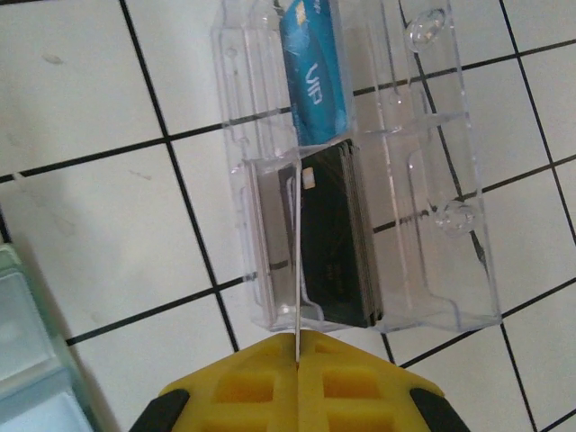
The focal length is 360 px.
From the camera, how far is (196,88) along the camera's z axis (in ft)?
0.76

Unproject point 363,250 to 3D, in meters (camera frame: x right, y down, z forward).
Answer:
(0.037, 0.015, 0.174)

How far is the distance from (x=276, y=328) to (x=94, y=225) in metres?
0.13

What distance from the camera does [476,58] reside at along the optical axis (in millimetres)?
291

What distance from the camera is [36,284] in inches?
7.79

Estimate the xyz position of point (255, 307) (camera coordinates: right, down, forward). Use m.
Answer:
(-0.021, 0.057, 0.231)

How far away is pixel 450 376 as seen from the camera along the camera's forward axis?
0.27 m

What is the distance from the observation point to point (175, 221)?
22.2 centimetres

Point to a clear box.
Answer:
(432, 180)

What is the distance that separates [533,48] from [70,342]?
41.8 cm

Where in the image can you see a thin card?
(299,243)

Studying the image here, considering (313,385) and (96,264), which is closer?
(313,385)

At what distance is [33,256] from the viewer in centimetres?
20.0

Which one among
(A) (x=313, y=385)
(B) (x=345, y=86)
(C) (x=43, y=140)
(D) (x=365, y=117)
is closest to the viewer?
(A) (x=313, y=385)

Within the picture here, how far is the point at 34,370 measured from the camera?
0.19 m

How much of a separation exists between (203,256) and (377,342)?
0.445 ft

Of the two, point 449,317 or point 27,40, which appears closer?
point 27,40

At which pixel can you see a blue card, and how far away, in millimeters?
[315, 63], 192 millimeters

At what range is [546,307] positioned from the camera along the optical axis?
0.29 metres

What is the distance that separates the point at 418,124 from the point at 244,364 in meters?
0.25
